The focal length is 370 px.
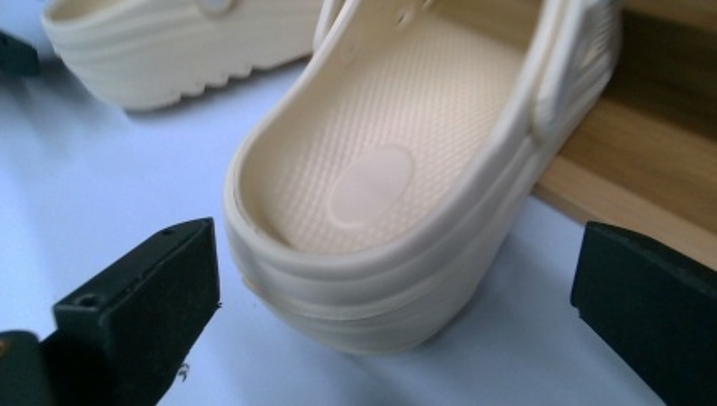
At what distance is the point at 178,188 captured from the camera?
0.647 ft

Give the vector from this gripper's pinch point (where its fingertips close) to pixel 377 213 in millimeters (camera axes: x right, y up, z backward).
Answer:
(-1, 2, -38)

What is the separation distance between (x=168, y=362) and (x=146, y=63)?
0.199m

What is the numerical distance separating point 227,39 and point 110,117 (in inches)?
3.93

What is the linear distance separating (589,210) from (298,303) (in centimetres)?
12.1

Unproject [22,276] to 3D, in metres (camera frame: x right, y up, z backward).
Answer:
(-0.163, -0.036, -0.178)

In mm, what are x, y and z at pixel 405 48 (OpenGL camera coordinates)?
(25, 81, -191)

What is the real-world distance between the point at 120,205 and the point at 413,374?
17.1 cm

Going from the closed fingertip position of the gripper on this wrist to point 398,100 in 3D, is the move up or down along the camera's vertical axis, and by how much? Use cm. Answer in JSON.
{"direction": "up", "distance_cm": 5.7}

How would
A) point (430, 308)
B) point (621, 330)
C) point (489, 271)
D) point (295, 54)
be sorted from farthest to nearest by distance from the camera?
point (295, 54), point (489, 271), point (430, 308), point (621, 330)

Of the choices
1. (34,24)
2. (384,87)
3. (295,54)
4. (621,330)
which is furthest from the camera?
(34,24)

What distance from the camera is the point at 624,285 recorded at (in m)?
0.074

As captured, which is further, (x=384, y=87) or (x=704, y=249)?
(x=384, y=87)

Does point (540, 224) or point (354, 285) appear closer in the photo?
point (354, 285)

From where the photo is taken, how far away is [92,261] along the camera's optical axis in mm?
177

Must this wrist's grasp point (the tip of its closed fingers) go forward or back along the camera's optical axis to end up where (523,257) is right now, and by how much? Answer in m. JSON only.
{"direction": "forward", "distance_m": 0.038}

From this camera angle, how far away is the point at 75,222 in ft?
0.634

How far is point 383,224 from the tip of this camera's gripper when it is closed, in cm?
3.6

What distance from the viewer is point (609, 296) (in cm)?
7.7

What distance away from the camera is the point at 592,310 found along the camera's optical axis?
0.267 feet

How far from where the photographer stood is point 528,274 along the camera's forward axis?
146 mm

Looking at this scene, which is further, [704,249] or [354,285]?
[704,249]

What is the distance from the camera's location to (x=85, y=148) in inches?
8.99

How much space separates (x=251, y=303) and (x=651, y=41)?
263mm

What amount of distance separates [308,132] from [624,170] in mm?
143

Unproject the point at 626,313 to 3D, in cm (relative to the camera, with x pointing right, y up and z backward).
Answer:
(5.4, -2.2, -7.4)

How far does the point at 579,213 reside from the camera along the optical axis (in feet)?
0.503
